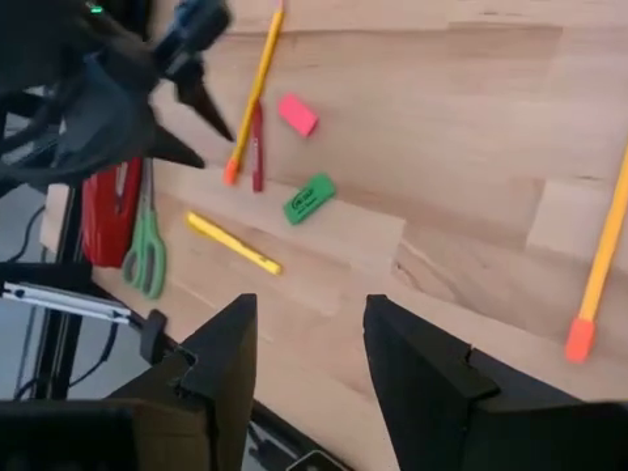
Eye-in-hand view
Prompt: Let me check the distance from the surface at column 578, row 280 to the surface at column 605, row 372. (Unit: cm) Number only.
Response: 5.2

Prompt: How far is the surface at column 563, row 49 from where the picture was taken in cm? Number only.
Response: 27.4

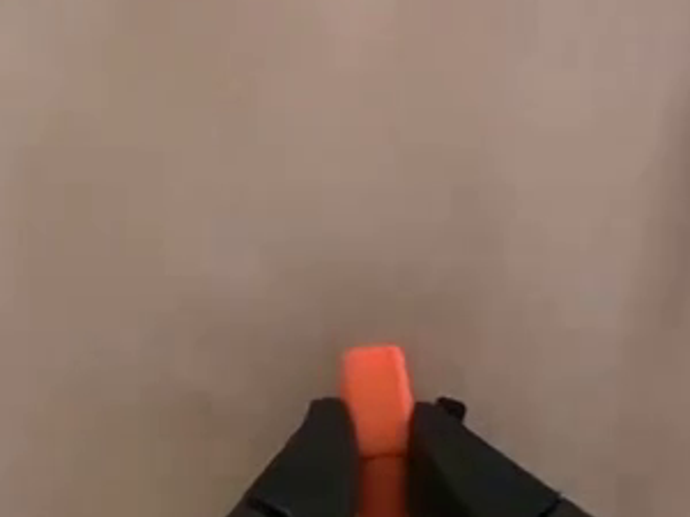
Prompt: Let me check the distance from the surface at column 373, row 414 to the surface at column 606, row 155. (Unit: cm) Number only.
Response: 5.0

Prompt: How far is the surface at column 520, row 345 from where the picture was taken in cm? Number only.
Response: 10.7

